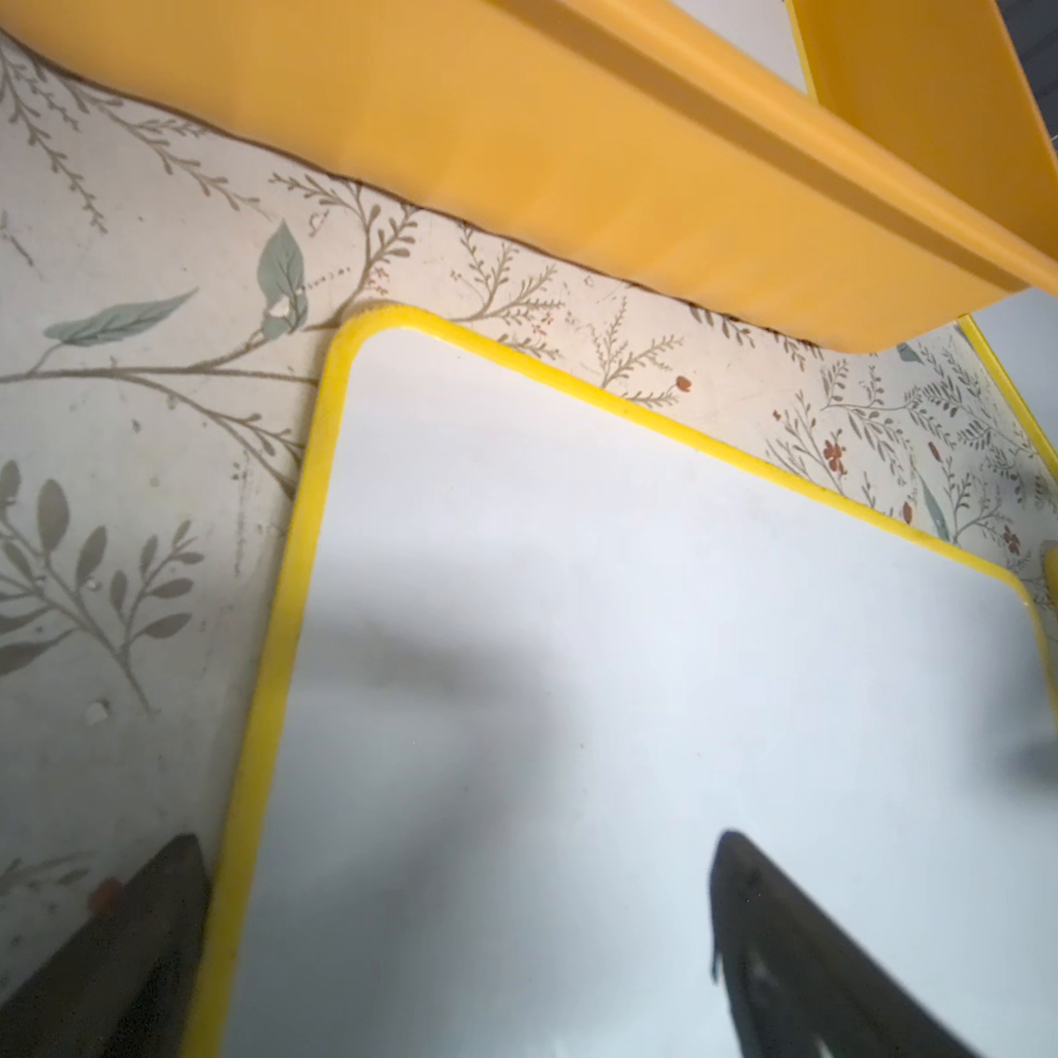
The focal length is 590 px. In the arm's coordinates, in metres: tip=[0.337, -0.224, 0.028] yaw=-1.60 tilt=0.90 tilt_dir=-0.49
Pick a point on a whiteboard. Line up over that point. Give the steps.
Whiteboard: pixel (663, 688)
Where the gripper would land: (398, 842)
Gap right in the picture ≈ 0.070 m
Gap up in the picture ≈ 0.028 m
Picture right, in the arm's axes = (cos(yaw), sin(yaw)) = (cos(-1.60), sin(-1.60)) = (-0.029, -1.000)
Picture up, in the arm's axes = (-sin(yaw), cos(yaw)) = (1.000, -0.029)
Move = gap right * picture right + gap up * picture up = 0.070 * (-0.029, -1.000) + 0.028 * (1.000, -0.029) = (0.026, -0.071) m
New position = tip + move = (0.337, -0.224) + (0.026, -0.071) = (0.363, -0.295) m
Length of the move = sqrt(0.026^2 + (-0.071)^2) = 0.076 m
Lined up already (within 0.02 m)? 0.076 >= 0.02, so no
